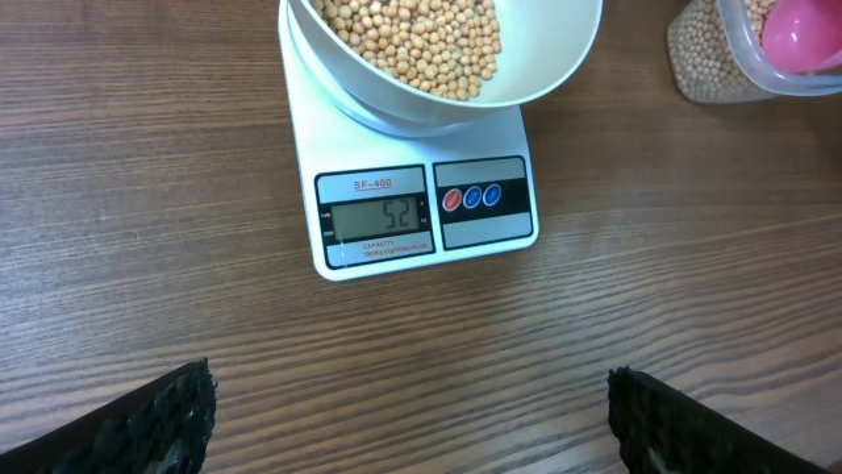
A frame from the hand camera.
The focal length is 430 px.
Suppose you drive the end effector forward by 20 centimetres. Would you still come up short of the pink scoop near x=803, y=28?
Yep.
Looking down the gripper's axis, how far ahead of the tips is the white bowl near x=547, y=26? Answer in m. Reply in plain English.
Looking down the gripper's axis, the fingertips are behind the white bowl near x=547, y=26 by 0.203 metres.
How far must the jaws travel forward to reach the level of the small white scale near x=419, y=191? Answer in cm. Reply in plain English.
The remaining forward travel before the fingers are even with the small white scale near x=419, y=191 is 17.7 centimetres.
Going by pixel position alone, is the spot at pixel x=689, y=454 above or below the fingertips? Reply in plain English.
In the picture, the spot at pixel x=689, y=454 is below the fingertips.
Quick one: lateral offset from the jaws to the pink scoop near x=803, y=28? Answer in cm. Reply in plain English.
The horizontal offset in the image from the tool tip to the pink scoop near x=803, y=28 is 30.8 centimetres right.
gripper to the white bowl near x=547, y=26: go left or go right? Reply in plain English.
Relative to the gripper, the white bowl near x=547, y=26 is on the right.
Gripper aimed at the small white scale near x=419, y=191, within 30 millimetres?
Yep.
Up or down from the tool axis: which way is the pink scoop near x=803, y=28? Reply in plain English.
To aim directly at the pink scoop near x=803, y=28, the end effector must shift, in its own frame, up.
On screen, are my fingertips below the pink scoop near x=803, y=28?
Yep.
